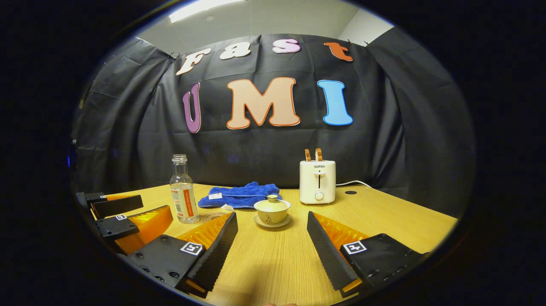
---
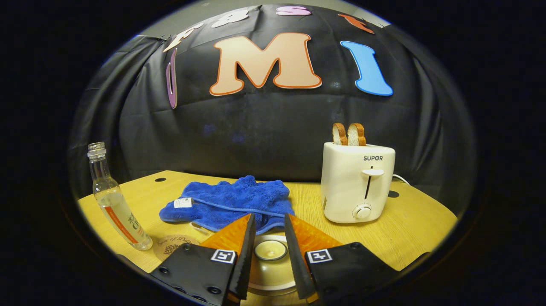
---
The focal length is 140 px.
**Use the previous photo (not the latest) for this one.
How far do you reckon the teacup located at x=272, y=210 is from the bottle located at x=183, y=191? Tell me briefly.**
Straight line: 0.218 m.

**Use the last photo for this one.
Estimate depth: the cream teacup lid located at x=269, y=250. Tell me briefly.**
Depth: 0.089 m.

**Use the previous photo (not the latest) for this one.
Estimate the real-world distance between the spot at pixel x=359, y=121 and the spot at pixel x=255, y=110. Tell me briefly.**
Around 0.544 m, point to point.

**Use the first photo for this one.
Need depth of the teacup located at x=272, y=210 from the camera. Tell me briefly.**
Its depth is about 0.281 m.

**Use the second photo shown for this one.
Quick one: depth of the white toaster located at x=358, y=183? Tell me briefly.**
0.192 m from the camera.

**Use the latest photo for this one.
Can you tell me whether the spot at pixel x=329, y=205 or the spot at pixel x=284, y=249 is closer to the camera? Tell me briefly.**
Going with the spot at pixel x=284, y=249.

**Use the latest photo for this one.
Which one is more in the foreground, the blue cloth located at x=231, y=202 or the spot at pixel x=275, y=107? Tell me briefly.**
The blue cloth located at x=231, y=202 is the nearer one.

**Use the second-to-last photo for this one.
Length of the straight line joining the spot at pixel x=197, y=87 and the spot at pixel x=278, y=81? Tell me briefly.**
Straight line: 0.429 m.

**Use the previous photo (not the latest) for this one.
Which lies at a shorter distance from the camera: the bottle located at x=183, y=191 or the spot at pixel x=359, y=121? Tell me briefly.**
The bottle located at x=183, y=191 is in front.

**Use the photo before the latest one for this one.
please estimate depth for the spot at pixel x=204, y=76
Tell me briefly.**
It's 0.672 m away.

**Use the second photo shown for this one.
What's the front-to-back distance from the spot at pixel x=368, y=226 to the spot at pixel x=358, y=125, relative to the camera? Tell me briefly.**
About 0.072 m further away.

